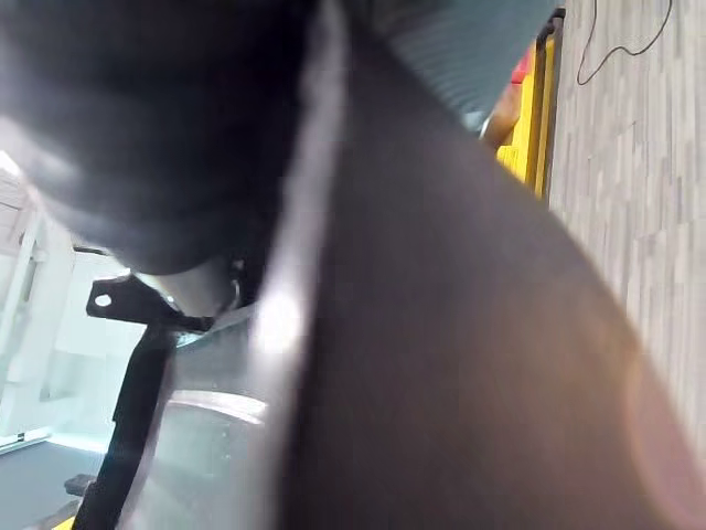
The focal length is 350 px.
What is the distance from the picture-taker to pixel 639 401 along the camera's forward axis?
3.85 inches

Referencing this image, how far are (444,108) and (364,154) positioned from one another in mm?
19

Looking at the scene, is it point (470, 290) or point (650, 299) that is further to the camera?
point (650, 299)

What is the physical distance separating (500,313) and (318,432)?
0.06m

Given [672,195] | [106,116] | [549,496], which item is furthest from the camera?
[672,195]

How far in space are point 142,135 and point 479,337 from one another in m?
0.09

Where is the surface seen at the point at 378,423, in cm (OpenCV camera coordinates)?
(1.1, 3.5, 8.5)

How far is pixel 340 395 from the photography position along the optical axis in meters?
0.09

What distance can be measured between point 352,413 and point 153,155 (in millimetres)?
71

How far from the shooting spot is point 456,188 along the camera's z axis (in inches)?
3.62

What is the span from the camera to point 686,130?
908 millimetres

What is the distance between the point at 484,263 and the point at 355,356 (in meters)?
0.04

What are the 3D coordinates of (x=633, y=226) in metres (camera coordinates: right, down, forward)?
(0.933, -0.168, 1.075)

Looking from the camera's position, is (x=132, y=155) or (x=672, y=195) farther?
(x=672, y=195)

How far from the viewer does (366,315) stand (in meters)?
0.09

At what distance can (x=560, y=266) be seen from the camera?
10.2 cm

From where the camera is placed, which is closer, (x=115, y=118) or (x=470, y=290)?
(x=115, y=118)

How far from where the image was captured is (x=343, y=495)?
8.5 centimetres

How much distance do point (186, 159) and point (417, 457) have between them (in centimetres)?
9.0

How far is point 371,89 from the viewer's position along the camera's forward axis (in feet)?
0.21

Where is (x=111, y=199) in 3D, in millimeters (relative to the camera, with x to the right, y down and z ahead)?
(-49, -18, 77)

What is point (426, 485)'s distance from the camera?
82 mm

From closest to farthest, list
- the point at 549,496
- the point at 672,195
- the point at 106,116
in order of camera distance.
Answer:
the point at 106,116, the point at 549,496, the point at 672,195
